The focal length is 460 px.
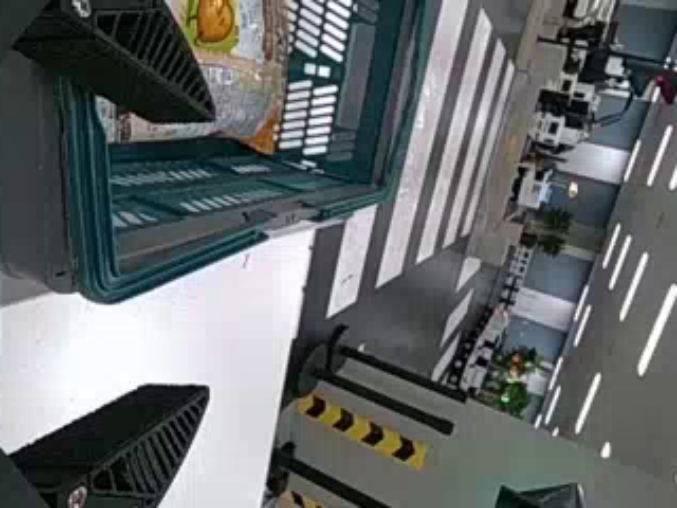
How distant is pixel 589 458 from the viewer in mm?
2648

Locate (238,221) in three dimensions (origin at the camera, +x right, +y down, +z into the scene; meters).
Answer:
(-0.056, -0.019, 0.266)

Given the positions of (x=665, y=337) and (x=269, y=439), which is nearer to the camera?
(x=269, y=439)

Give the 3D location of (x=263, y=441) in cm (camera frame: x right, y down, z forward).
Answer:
(-11.3, 28.8, 71.8)

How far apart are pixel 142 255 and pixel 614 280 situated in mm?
11018

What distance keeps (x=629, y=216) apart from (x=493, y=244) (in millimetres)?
5827

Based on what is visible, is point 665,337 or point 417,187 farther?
point 665,337

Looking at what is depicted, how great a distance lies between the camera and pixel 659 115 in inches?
410.49

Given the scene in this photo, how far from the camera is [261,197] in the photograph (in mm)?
315

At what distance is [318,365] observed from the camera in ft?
9.01

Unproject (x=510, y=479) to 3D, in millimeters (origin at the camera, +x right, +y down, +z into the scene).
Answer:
(940, 1230, 2411)

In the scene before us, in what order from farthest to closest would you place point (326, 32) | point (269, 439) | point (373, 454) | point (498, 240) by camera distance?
point (498, 240)
point (373, 454)
point (269, 439)
point (326, 32)

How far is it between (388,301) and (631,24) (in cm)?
1294.3

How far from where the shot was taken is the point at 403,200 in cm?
330.9

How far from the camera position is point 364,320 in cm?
341.0

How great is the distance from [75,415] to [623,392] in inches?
287.97

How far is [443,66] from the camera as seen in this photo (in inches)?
124.80

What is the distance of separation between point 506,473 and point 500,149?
16.073 feet

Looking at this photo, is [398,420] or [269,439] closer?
[269,439]

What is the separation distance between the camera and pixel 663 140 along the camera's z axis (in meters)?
8.97

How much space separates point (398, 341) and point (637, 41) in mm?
12432

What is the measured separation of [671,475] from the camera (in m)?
3.80

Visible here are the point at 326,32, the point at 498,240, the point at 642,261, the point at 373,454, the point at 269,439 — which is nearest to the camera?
the point at 326,32
